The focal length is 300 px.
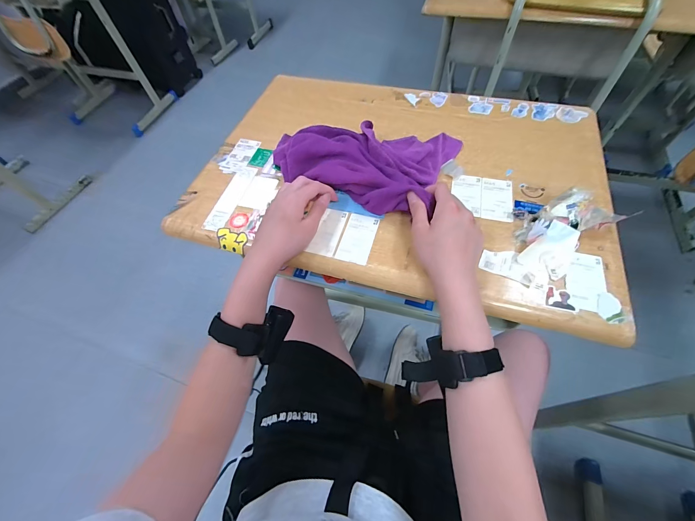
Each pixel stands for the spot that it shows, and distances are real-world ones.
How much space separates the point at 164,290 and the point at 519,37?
1864 mm

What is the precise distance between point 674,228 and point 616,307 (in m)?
1.57

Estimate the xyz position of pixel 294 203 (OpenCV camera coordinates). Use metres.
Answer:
(-0.063, -0.067, 0.356)

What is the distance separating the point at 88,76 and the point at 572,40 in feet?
9.05

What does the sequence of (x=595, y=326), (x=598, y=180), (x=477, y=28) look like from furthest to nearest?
(x=477, y=28)
(x=598, y=180)
(x=595, y=326)

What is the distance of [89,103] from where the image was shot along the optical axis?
2084 mm

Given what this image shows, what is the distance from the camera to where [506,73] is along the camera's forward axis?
1587mm

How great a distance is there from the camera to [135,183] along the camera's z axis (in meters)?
1.76

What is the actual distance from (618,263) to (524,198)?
129 millimetres

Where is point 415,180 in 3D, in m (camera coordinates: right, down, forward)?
(0.094, -0.110, 0.413)

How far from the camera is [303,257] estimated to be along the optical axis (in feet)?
1.22

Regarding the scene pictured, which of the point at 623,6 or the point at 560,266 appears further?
the point at 623,6

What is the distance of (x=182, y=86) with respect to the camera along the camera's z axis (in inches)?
83.96

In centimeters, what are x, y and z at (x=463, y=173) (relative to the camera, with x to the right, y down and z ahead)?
(16.8, -12.7, 43.9)

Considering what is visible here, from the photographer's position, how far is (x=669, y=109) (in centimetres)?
173.7

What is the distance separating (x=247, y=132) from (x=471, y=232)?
0.41 meters

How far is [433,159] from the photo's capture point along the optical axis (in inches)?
17.27

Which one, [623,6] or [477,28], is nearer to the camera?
[623,6]

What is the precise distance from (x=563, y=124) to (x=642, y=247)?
55.23 inches

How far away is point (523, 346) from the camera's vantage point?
1.931ft

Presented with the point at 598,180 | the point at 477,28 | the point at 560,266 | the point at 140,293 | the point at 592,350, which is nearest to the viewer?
the point at 560,266

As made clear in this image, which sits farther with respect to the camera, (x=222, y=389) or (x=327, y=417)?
(x=327, y=417)

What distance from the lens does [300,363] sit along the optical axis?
560mm
